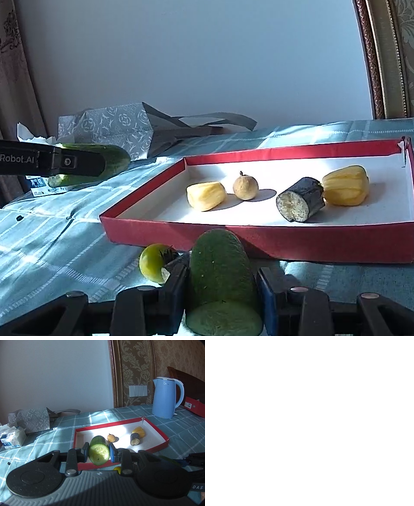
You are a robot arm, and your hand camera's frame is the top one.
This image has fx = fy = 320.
the surface at (386, 122) to the surface at (174, 14) dist: 62.2cm
the surface at (174, 14) distance from viewpoint: 83.7cm
the surface at (80, 217) z-depth: 46.2cm
farther item, the surface at (386, 122) vs the surface at (209, 132): the surface at (209, 132)
depth at the surface at (236, 328): 10.8cm
depth of the surface at (181, 219): 36.2cm
sensor-to-surface at (411, 202) distance: 25.4cm
